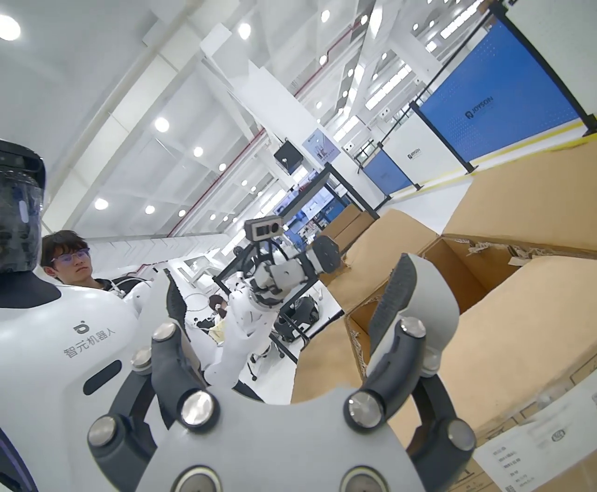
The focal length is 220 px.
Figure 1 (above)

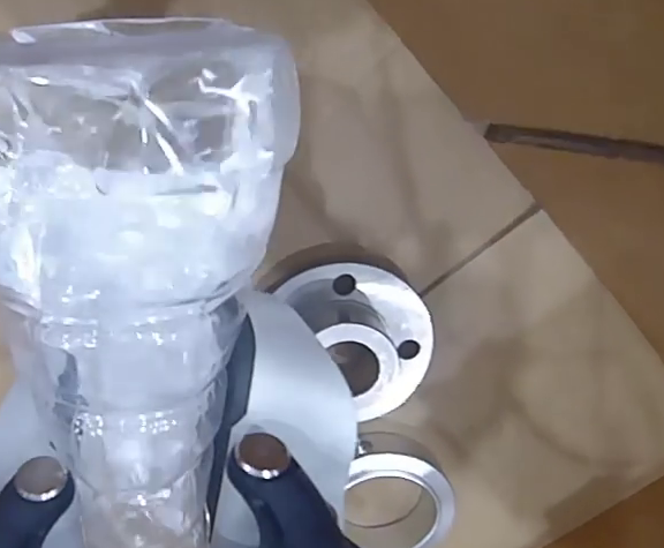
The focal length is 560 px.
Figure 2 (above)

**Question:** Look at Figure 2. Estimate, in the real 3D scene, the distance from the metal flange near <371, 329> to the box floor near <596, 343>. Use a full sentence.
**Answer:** distance from the metal flange near <371, 329> to the box floor near <596, 343> is roughly 77 millimeters

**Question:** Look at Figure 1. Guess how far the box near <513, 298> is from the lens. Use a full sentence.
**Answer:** The distance from the camera to the box near <513, 298> comes out to 206 millimeters.

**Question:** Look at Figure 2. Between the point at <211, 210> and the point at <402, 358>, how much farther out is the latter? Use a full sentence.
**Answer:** Relative to the camera, the point at <402, 358> is deeper than the point at <211, 210> by 111 millimeters.

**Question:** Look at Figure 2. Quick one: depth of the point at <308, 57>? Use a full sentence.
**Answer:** In camera coordinates, the point at <308, 57> has a depth of 160 millimeters.

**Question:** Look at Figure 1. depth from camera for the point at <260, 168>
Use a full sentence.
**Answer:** The estimated depth of the point at <260, 168> from the camera is 5829 millimeters.

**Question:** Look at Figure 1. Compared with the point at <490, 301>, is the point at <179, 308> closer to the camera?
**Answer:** yes

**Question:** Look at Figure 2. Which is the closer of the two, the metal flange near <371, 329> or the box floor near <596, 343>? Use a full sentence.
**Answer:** Of the metal flange near <371, 329> and the box floor near <596, 343>, the shallower in depth is the metal flange.

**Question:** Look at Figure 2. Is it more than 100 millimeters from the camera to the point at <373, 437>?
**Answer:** yes

